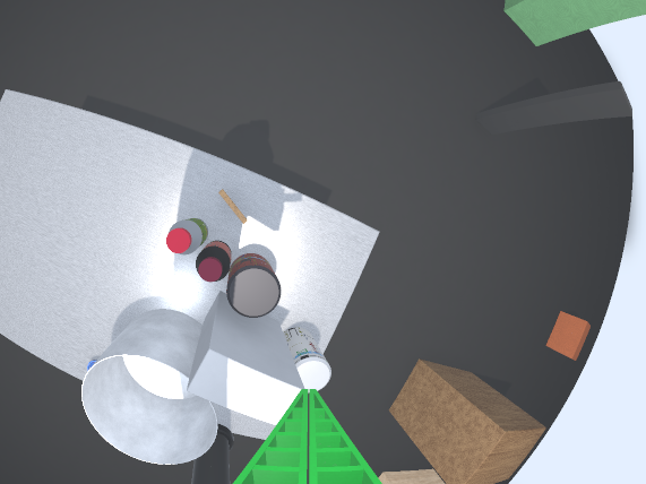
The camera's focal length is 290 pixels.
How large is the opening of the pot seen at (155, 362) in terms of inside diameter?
19.6 cm.
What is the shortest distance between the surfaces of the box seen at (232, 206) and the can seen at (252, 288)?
5.1 cm.
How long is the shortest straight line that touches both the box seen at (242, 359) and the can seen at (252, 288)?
1.3 cm.
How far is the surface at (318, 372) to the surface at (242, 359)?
15.6 cm.
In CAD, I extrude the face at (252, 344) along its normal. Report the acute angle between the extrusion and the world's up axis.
90 deg.
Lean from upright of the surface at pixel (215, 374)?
90 deg.
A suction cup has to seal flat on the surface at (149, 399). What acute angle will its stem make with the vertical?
87 deg.
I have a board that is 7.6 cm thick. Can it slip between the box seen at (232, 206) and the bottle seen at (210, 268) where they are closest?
No.
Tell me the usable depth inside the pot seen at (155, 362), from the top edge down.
16.9 cm.
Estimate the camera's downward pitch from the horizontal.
72 deg.
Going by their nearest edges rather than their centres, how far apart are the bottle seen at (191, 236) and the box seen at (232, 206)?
4.9 cm.
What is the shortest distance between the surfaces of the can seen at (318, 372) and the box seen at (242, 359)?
1.6 cm.
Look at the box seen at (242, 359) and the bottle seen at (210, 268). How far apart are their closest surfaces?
3.7 cm.
